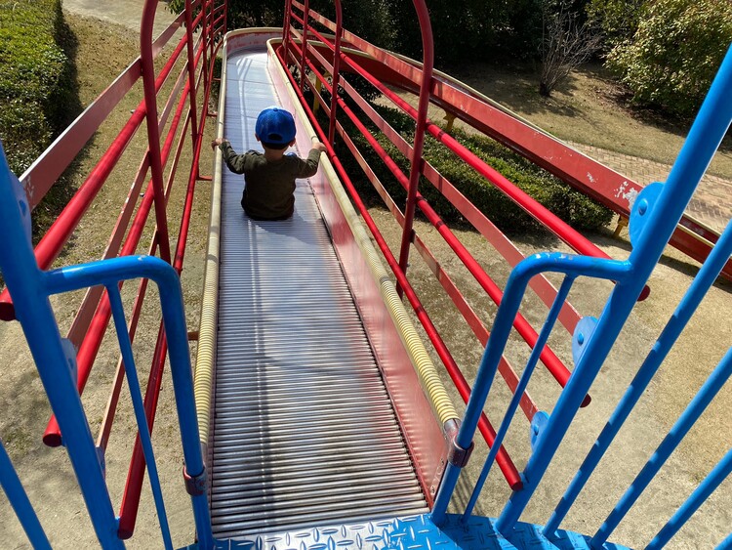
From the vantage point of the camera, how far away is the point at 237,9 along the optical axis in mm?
11906

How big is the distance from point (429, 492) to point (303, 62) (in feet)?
20.1

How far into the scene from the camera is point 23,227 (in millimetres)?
854

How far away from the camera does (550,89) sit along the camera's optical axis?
16.0m

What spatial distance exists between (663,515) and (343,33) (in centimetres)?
481

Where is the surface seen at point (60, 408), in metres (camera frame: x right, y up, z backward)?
(-0.62, -0.27, -1.01)

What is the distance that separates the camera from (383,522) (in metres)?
1.92

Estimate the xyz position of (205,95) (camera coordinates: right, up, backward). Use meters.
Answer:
(-1.98, 2.21, -6.12)

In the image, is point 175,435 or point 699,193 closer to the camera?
point 175,435

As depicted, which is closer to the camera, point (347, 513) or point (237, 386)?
point (347, 513)

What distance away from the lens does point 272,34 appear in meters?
10.8

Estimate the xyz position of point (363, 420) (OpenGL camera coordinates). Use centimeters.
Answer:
(-1, -75, -257)

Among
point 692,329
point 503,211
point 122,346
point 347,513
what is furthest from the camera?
point 503,211

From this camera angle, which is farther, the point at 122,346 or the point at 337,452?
the point at 337,452

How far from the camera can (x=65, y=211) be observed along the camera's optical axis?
1287 millimetres

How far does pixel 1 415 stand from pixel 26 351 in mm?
793

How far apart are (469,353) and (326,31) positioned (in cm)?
1116

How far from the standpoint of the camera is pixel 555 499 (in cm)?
395

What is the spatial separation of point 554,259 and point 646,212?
0.82 ft

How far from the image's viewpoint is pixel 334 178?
157 inches

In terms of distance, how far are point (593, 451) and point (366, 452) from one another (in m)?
1.14

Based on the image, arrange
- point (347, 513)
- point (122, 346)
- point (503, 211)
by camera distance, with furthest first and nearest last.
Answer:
1. point (503, 211)
2. point (347, 513)
3. point (122, 346)

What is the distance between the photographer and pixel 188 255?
20.2 feet
